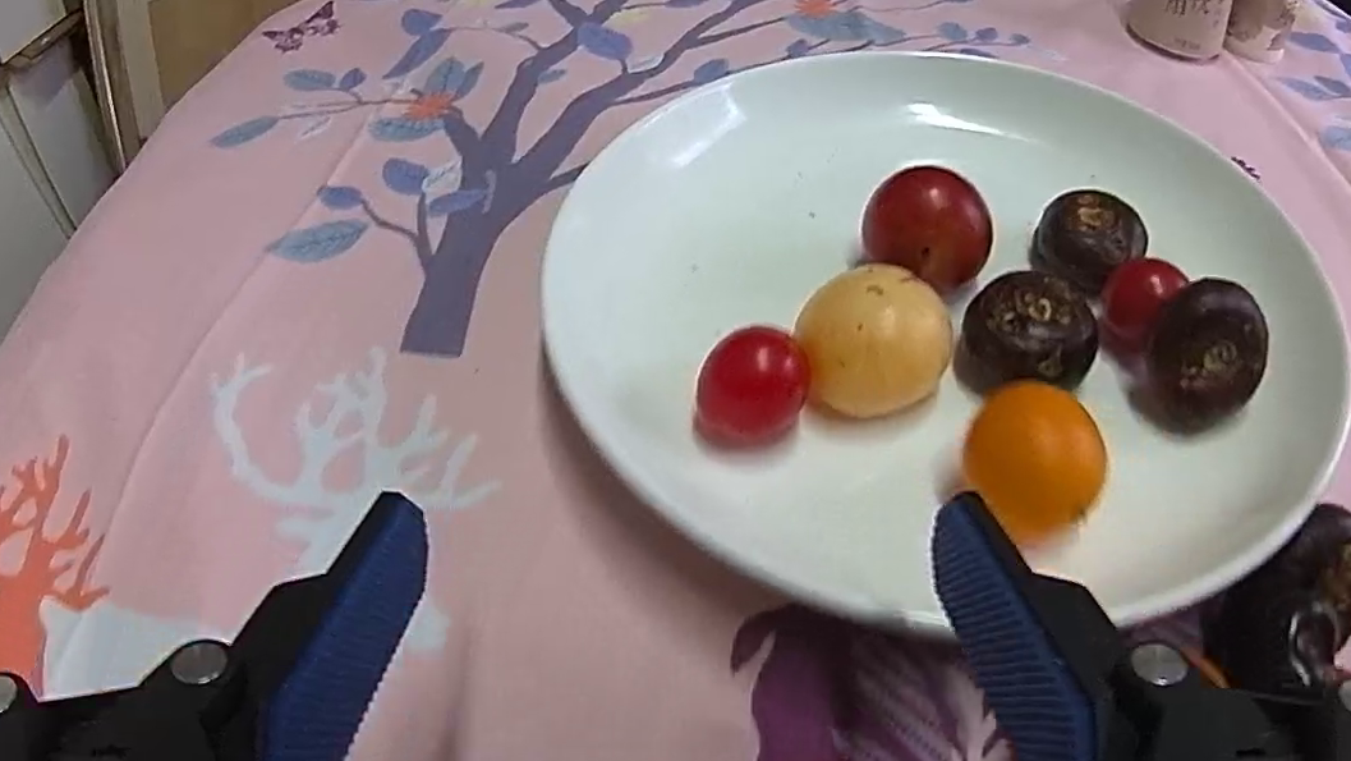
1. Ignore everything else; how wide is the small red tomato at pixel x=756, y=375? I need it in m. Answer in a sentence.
The small red tomato at pixel x=756, y=375 is approximately 0.028 m in width.
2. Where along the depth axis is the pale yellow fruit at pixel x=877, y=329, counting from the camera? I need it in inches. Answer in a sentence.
The pale yellow fruit at pixel x=877, y=329 is at a depth of 7.8 in.
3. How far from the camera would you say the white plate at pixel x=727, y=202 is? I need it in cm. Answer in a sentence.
The z-distance from the camera to the white plate at pixel x=727, y=202 is 28.5 cm.
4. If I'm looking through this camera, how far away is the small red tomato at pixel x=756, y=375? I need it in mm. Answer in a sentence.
The estimated depth of the small red tomato at pixel x=756, y=375 from the camera is 193 mm.
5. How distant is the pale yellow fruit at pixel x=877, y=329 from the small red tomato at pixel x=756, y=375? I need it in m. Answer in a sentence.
A straight line from the small red tomato at pixel x=756, y=375 to the pale yellow fruit at pixel x=877, y=329 would be 0.034 m long.
